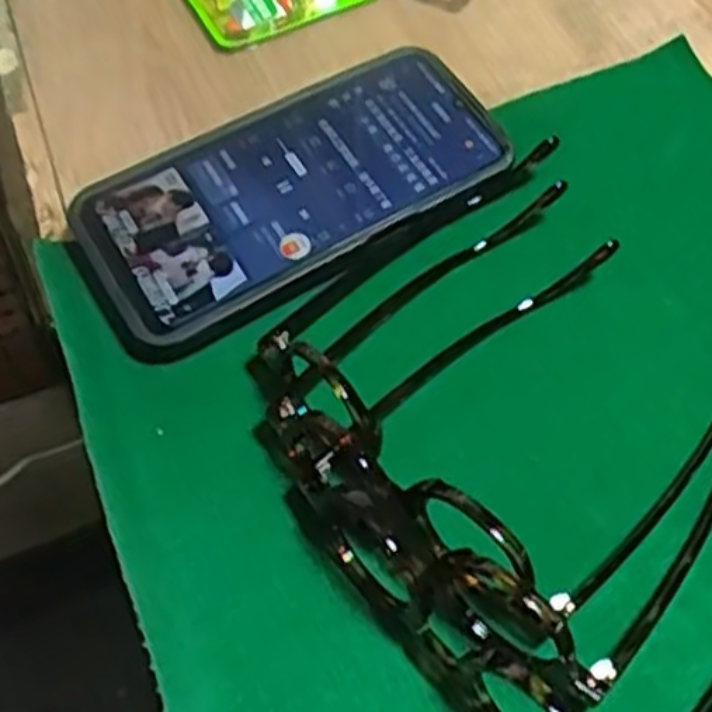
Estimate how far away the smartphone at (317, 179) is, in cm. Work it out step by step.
Edge pixels: (101, 285), (465, 88)
True size across the line of sight: about 16.7 cm
Size in the image = sqrt((465 - 101)^2 + (285 - 88)^2) = 414 px
Focal length: about 910 px
Distance = focal length * true size / size in the image = 910 * 16.7 / 414 = 36.7 cm
